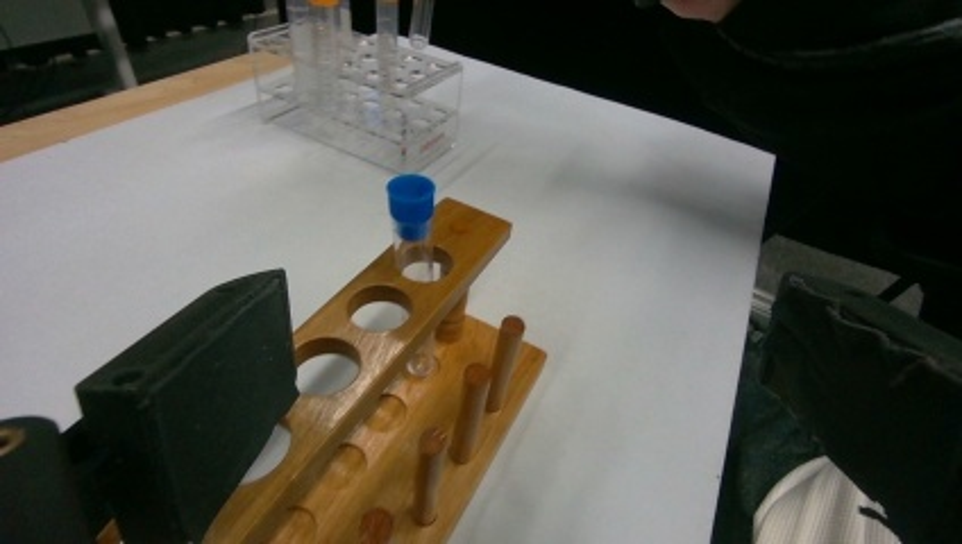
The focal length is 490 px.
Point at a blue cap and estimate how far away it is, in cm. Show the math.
Pixel: (409, 187)
Edges: (411, 175), (411, 239)
Apparent size = 239 − 175 = 64 px
Real size ≈ 2.2 cm
Distance from the camera = focal length × real size ÷ apparent size = 490 × 2.2 ÷ 64 = 16.8 cm
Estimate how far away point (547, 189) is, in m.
0.41
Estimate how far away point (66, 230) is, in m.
0.31
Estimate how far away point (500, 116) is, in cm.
49.9
